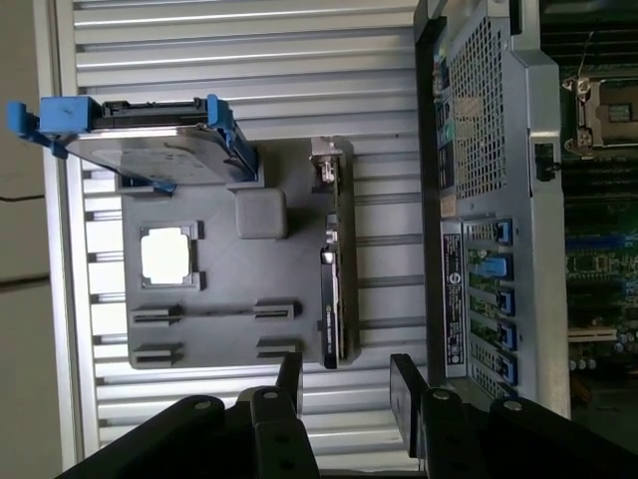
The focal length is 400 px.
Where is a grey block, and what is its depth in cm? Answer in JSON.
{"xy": [260, 209], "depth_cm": 22.7}
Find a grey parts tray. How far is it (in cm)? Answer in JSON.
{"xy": [244, 306], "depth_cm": 36.7}
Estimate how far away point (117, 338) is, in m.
0.374
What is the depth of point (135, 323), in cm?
34.6
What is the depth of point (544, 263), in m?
0.202
